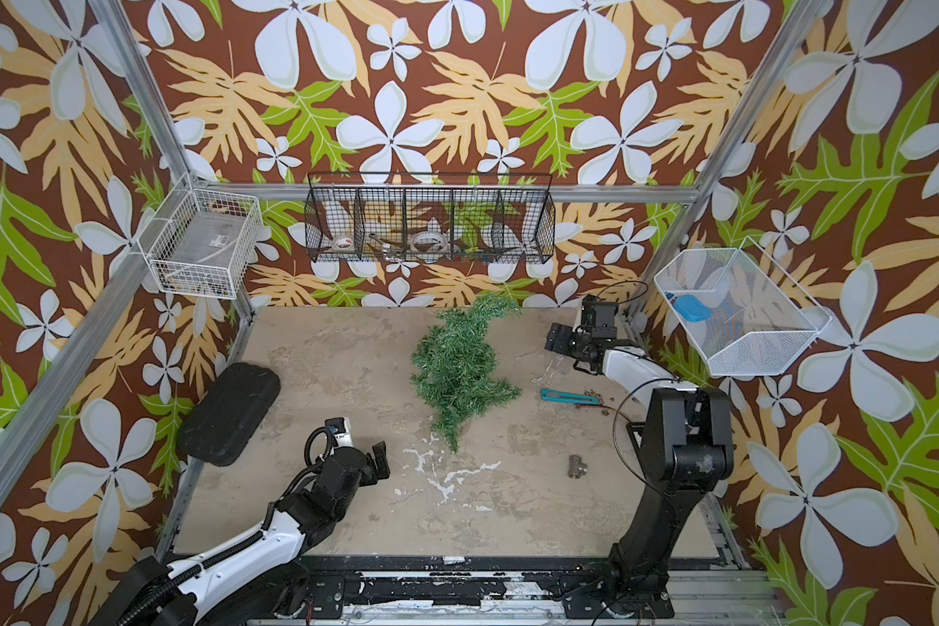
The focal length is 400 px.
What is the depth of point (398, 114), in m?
0.830
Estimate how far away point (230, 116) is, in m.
0.838
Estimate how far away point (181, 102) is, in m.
0.826
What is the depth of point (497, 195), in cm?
93.6
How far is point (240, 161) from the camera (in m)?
0.914
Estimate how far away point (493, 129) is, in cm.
85.6
